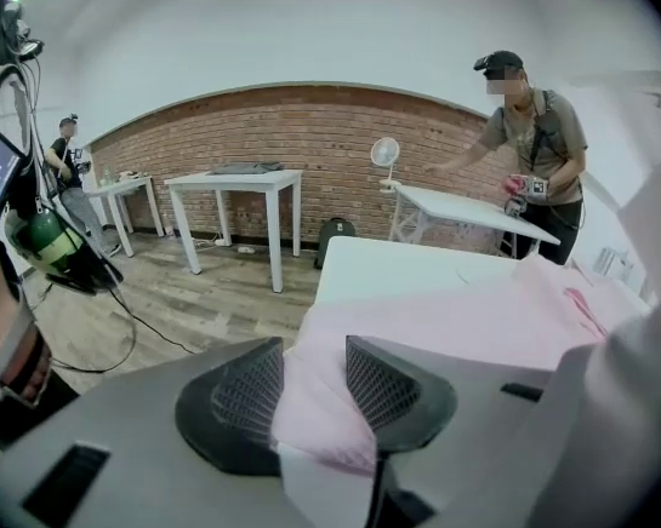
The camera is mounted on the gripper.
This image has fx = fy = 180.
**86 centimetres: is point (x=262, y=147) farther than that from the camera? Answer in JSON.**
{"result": true}

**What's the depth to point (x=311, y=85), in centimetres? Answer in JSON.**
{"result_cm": 99.4}

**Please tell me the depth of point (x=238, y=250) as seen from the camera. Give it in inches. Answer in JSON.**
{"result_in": 64.1}

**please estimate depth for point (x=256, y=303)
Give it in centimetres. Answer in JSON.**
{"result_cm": 112.3}

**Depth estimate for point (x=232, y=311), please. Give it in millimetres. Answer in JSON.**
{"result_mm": 1035}

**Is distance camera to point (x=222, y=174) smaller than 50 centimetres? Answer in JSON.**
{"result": false}

